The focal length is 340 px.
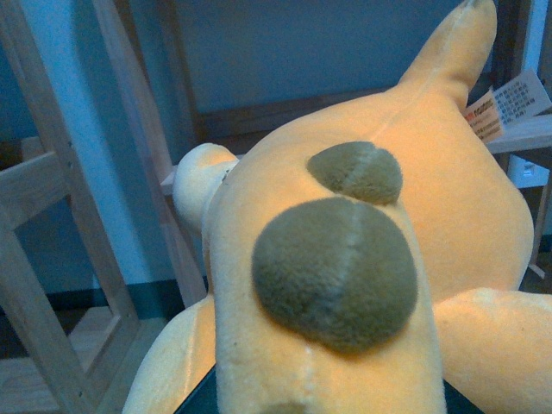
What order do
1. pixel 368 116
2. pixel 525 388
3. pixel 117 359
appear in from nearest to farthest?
pixel 525 388 → pixel 368 116 → pixel 117 359

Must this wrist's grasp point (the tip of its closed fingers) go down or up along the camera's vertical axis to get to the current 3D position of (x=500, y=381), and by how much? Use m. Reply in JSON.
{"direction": "down", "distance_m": 0.026}

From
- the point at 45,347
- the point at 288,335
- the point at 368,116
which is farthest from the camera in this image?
the point at 45,347

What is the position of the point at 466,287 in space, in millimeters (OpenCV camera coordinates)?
(65, 26, 116)

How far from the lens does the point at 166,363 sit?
111 millimetres

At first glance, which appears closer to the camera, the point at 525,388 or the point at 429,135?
the point at 525,388

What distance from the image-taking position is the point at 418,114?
0.137 metres

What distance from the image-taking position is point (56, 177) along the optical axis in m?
0.601

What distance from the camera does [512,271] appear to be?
0.122 m

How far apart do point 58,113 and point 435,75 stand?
2.185ft

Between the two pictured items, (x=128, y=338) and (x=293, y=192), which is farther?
(x=128, y=338)

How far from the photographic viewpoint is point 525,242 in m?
0.127

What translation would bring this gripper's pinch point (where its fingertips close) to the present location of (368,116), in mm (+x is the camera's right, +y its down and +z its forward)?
(27, -58, 29)

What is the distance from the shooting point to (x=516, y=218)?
0.129 meters

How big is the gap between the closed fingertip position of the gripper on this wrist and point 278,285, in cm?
4.5

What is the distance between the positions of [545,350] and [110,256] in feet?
2.547

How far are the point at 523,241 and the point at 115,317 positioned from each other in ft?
2.647

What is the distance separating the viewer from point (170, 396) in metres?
0.110

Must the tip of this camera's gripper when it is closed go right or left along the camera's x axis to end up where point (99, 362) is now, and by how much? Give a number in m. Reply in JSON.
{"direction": "left", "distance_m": 0.364}

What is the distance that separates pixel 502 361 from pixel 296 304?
8.0 centimetres

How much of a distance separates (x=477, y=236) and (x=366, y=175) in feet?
0.262

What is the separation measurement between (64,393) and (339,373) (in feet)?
2.273

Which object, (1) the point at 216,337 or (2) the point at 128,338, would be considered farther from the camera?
(2) the point at 128,338

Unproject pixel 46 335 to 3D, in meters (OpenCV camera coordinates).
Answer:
(-0.366, 0.198, 0.542)

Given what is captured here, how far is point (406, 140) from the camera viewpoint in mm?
125

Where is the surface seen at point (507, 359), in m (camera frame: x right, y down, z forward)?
(0.066, 0.042, 0.097)

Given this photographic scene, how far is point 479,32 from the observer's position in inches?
6.12
